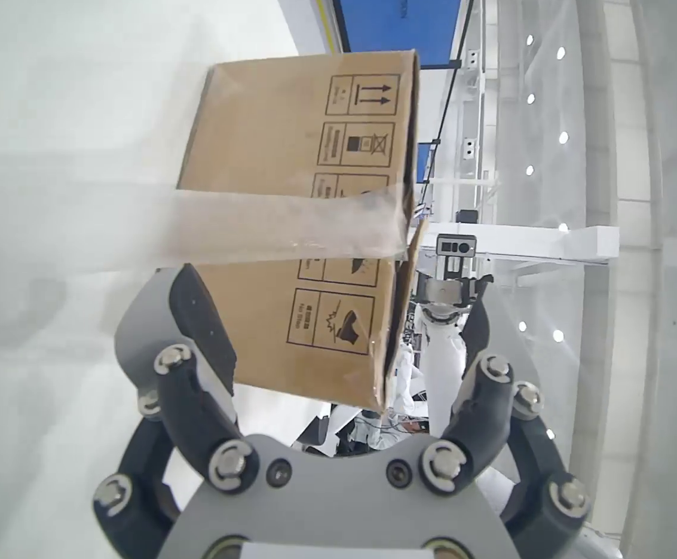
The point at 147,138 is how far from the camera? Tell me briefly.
The point at 147,138 sits 17.7 centimetres from the camera.
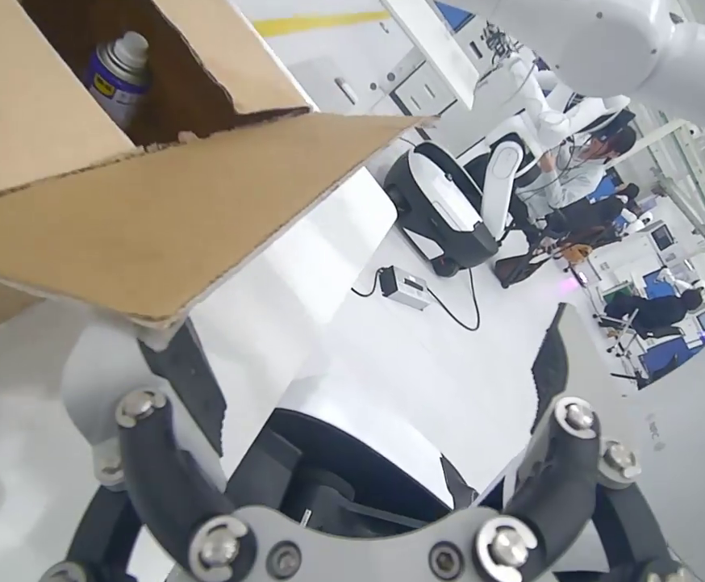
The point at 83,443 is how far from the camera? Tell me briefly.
The point at 83,443 sits 26.0 centimetres from the camera.
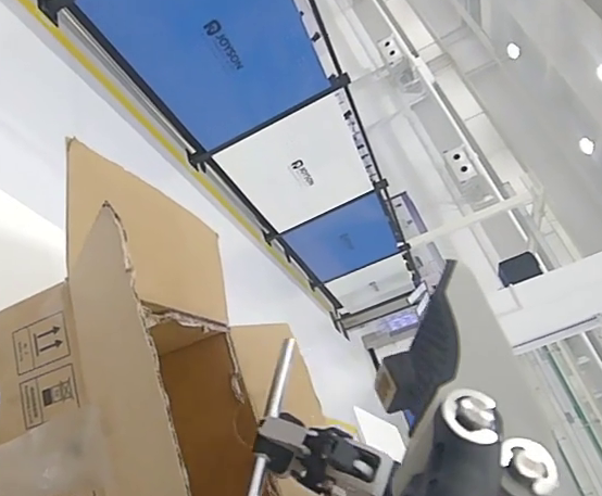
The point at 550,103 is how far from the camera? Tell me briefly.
The point at 550,103 sits 668.8 centimetres from the camera.
